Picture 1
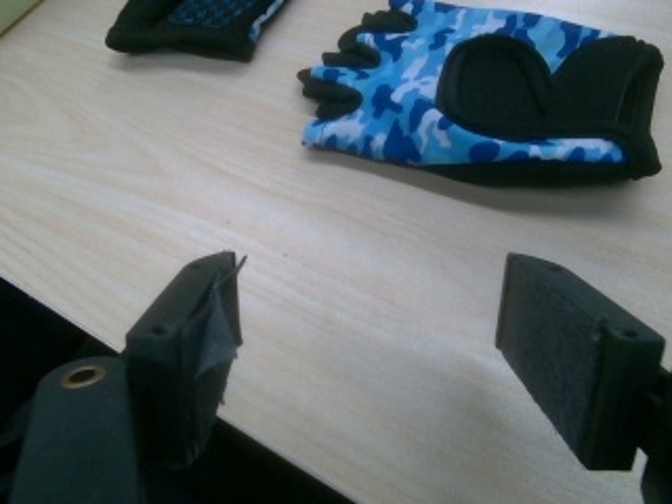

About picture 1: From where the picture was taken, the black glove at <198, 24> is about 20.1 cm away.
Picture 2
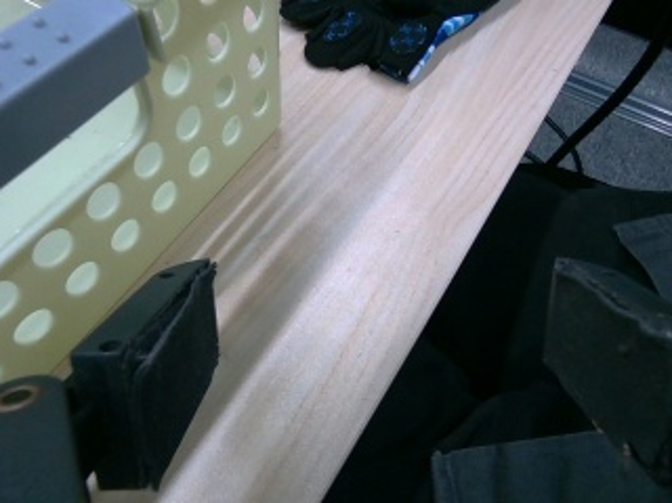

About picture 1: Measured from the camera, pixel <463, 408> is 12.3 cm away.
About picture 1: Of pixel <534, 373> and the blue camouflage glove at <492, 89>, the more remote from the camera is the blue camouflage glove at <492, 89>.
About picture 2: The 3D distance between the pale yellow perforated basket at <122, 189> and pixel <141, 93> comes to 2.5 cm.
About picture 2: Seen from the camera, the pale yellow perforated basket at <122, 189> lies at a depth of 11.1 cm.
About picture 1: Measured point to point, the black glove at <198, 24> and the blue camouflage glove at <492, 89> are 13.0 cm apart.
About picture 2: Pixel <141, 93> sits 9.8 cm from the camera.
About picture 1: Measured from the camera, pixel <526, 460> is 11.6 cm away.
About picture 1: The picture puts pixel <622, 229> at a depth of 14.2 cm.
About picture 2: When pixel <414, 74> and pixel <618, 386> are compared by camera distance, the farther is pixel <414, 74>.
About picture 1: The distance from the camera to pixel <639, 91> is 15.2 cm.
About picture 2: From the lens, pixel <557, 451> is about 19.0 cm away.
